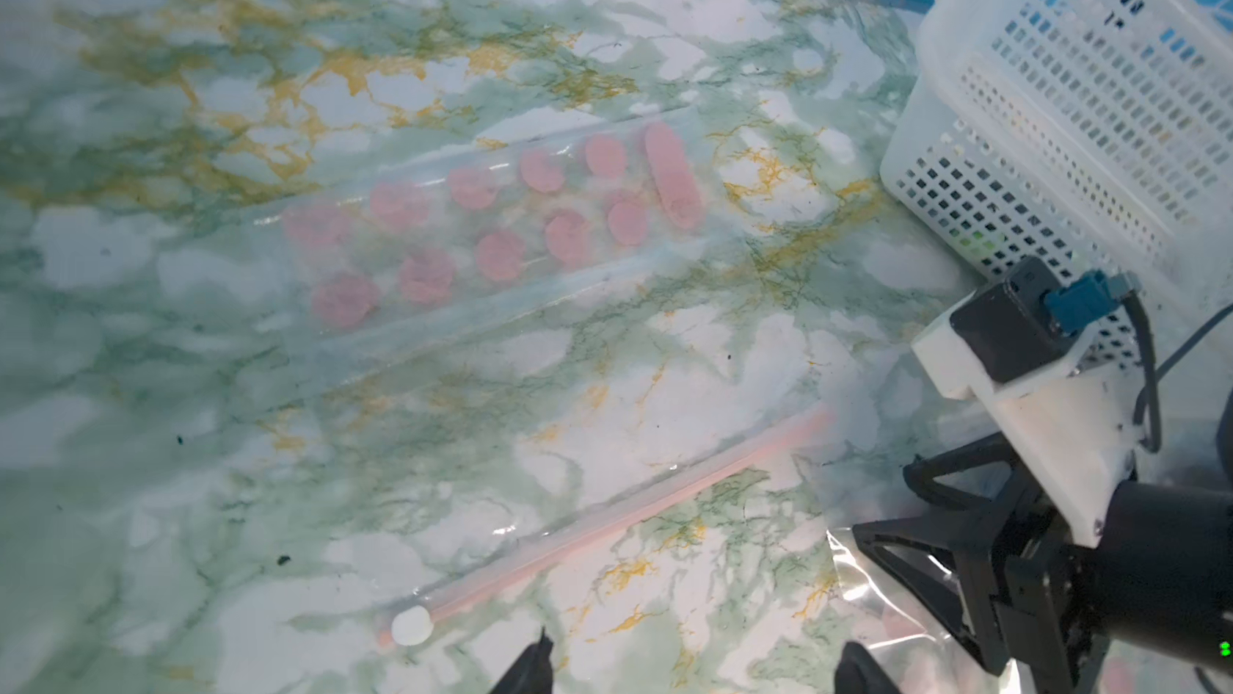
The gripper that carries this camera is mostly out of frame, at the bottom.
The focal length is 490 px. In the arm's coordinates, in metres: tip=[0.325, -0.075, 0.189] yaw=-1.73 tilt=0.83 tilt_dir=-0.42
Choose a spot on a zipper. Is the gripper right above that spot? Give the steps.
Zipper: pixel (606, 523)
Where the gripper would land: (595, 605)
Offset right in the picture: about 0.004 m
Offset up in the picture: about 0.040 m
Picture right, in the arm's axes = (cos(yaw), sin(yaw)) = (cos(-1.73), sin(-1.73)) = (-0.159, -0.987)
Picture up, in the arm's axes = (-sin(yaw), cos(yaw)) = (0.987, -0.159)
Move = offset right * picture right + offset up * picture up = 0.004 * (-0.159, -0.987) + 0.040 * (0.987, -0.159) = (0.039, -0.010) m
Goal = tip + move = (0.325, -0.075) + (0.039, -0.010) = (0.364, -0.085) m
Distance to move = sqrt(0.039^2 + (-0.010)^2) = 0.040 m
Lined up (within 0.02 m)? 0.040 >= 0.02, so no
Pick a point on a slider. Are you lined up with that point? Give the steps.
Slider: pixel (412, 626)
Where the gripper would land: (595, 605)
Offset right in the picture: about -0.087 m
Offset up in the picture: about -0.007 m
Picture right, in the arm's axes = (cos(yaw), sin(yaw)) = (cos(-1.73), sin(-1.73)) = (-0.159, -0.987)
Picture up, in the arm's axes = (-sin(yaw), cos(yaw)) = (0.987, -0.159)
Move = offset right * picture right + offset up * picture up = -0.087 * (-0.159, -0.987) + (-0.007) * (0.987, -0.159) = (0.007, 0.087) m
Goal = tip + move = (0.325, -0.075) + (0.007, 0.087) = (0.332, 0.012) m
Distance to move = sqrt(0.007^2 + 0.087^2) = 0.087 m
Lined up (within 0.02 m)? 0.087 >= 0.02, so no
